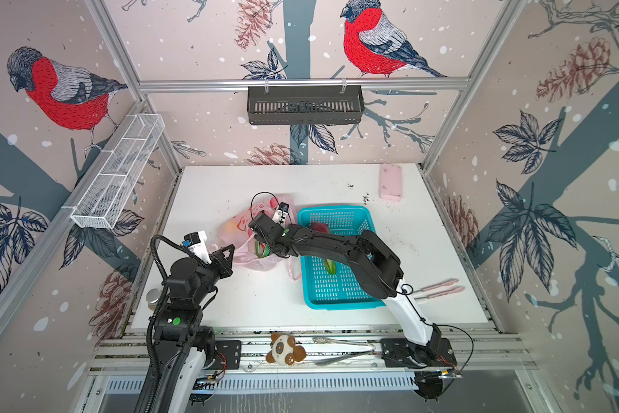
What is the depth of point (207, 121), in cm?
111.4
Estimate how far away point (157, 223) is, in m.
1.114
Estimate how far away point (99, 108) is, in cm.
80.5
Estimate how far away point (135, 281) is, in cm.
94.5
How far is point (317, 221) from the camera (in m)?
0.995
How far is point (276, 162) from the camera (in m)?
1.279
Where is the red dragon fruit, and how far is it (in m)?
(314, 226), 0.932 m
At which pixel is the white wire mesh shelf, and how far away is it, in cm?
(107, 191), 74.5 cm
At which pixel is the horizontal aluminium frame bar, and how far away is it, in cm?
(143, 85), 96.3 cm
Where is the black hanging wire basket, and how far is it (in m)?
(289, 105), 1.099 m
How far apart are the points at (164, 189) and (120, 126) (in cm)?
38.2
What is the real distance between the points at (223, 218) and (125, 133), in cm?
44.7
